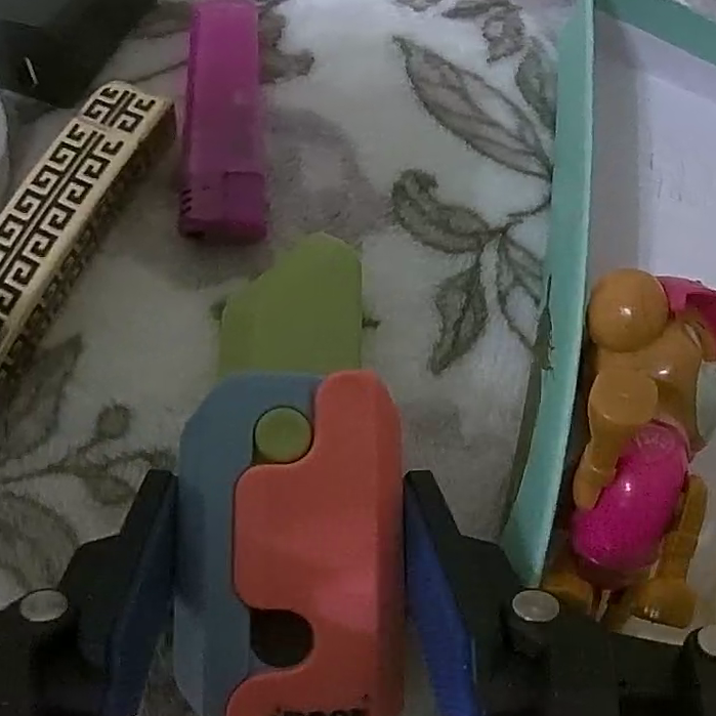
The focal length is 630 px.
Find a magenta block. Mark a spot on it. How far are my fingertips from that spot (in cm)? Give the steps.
Where the fingertips would meet: at (291, 496), depth ~ 12.9 cm
Magenta block: at (224, 112), depth ~ 14.9 cm
Ahead = object depth - fingertip depth = 14.9 - 12.9 = 2.0 cm
Right of the fingertips ~ -1.6 cm
Down from the fingertips ~ -8.8 cm
Distance = sqrt(ahead**2 + right**2 + down**2) = sqrt(2.0**2 + (-1.6)**2 + (-8.8)**2) = 9.2 cm
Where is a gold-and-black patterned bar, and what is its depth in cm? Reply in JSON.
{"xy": [49, 237], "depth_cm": 12.8}
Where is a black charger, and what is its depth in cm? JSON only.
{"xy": [60, 9], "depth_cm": 13.6}
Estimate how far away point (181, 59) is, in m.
0.17
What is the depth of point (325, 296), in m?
0.12
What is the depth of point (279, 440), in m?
0.11
